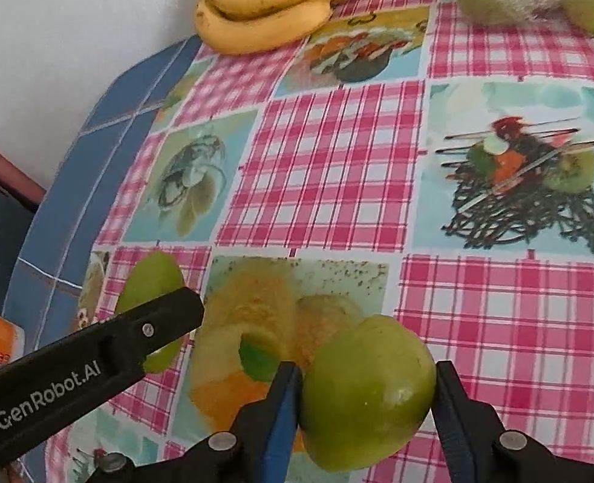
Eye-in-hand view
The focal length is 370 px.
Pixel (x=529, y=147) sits 16.6 cm from the camera.
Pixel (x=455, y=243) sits 16.5 cm from the camera.
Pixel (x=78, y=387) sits 7.4 cm from the camera.
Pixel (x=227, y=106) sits 31.2 cm from the camera.
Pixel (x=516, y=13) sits 19.1 cm from the camera.
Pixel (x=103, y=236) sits 32.9 cm from the camera.
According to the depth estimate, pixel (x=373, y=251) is 18.4 cm from the camera.
